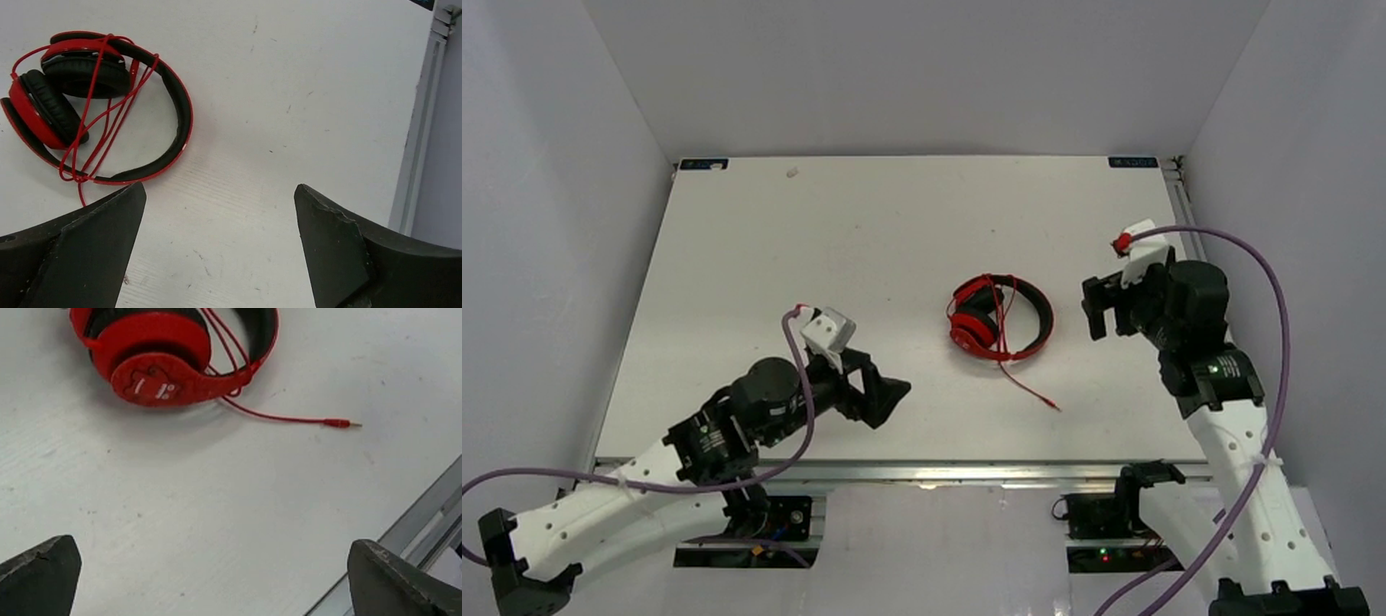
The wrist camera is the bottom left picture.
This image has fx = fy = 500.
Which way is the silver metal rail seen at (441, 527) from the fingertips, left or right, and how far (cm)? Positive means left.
-20
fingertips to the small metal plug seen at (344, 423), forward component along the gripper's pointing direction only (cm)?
26
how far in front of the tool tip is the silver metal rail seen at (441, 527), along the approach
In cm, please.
19
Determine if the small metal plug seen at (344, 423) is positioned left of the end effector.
no
